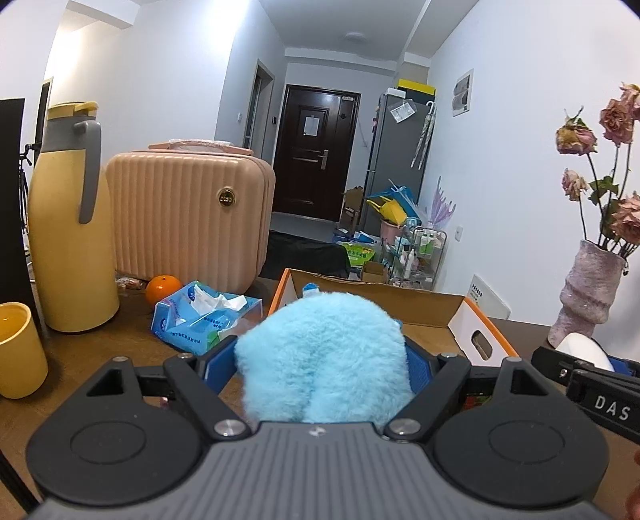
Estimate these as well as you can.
[INFO] farther of the tissue pack at pixel (204, 316) and the blue plush toy at pixel (324, 360): tissue pack
[INFO] the point at (349, 235)/the point at (229, 141) farther from lens: point at (349, 235)
[INFO] the point at (346, 371) observed depth (m): 0.11
